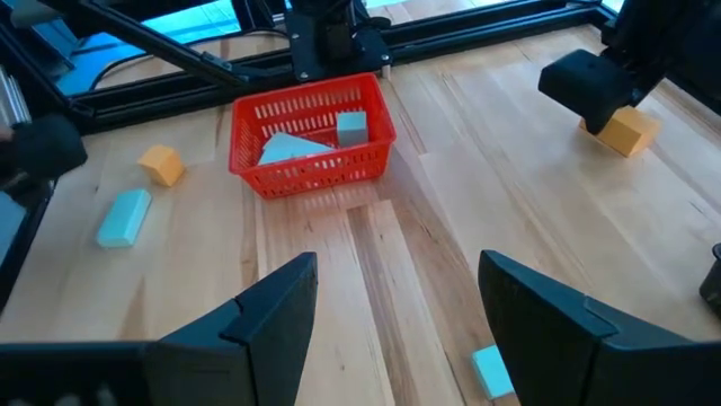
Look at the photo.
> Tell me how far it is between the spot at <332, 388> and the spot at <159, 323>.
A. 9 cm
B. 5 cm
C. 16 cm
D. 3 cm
C.
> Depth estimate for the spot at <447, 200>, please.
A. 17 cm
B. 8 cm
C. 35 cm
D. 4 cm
C.
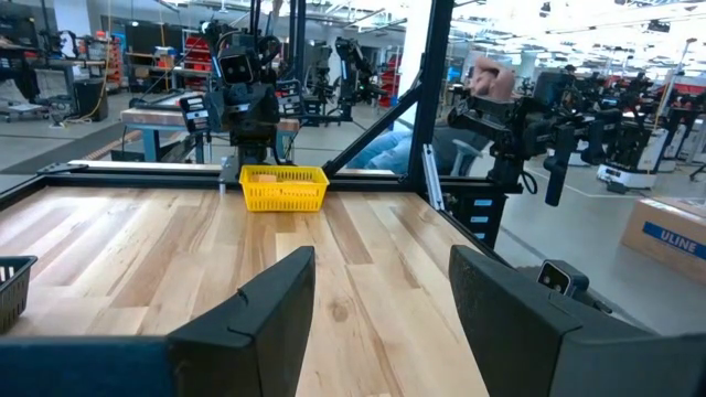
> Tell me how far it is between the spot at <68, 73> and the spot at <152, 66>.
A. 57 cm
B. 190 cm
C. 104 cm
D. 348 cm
C.
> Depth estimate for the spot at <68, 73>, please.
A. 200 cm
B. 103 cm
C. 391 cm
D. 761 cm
C.
